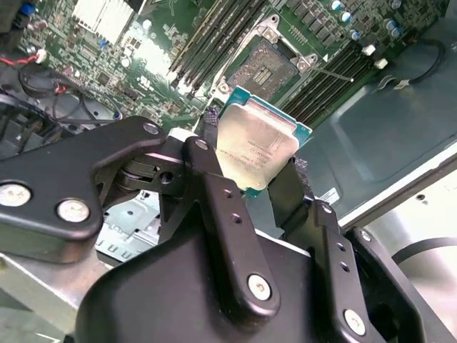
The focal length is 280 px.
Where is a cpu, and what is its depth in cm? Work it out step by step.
Pixel: (258, 135)
Endpoints: (218, 123), (285, 164)
Apparent size = √((285 - 218)² + (164 - 123)²) = 79 px
True size ≈ 4.2 cm
Depth = focal length × true size / apparent size = 280 × 4.2 / 79 = 14.9 cm
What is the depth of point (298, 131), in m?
0.145
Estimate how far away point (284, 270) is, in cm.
8.0
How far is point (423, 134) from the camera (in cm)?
21.2
